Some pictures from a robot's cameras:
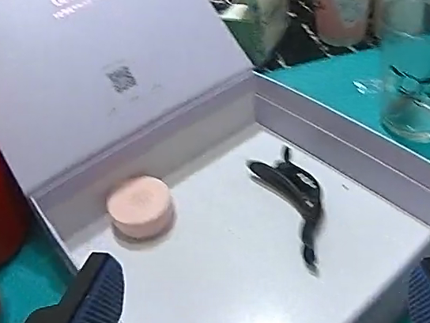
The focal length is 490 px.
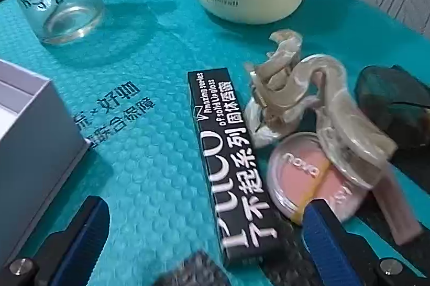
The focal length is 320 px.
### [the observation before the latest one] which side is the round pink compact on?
left

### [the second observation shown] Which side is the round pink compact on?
right

